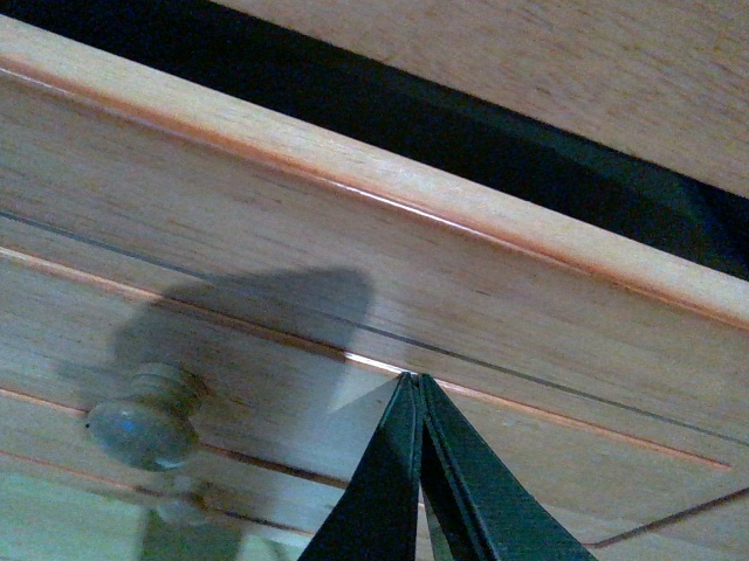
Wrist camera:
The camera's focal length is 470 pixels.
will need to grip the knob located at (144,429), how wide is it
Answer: 2.4 centimeters
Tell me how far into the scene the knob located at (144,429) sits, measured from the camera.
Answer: 9.3 centimeters
